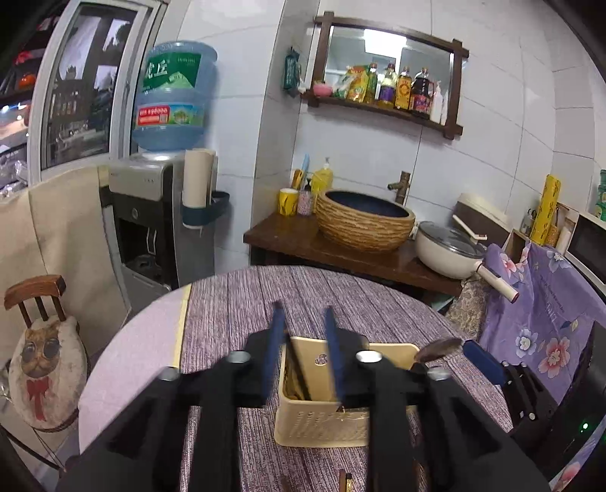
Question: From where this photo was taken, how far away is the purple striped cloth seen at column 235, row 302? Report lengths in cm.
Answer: 46.0 cm

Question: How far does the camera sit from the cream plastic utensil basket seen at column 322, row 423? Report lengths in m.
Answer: 0.177 m

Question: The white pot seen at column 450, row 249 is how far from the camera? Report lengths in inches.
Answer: 24.8 in

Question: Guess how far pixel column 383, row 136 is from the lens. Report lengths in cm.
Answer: 94.0 cm

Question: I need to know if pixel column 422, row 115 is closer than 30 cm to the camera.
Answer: nope

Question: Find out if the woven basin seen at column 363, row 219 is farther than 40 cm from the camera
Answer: yep

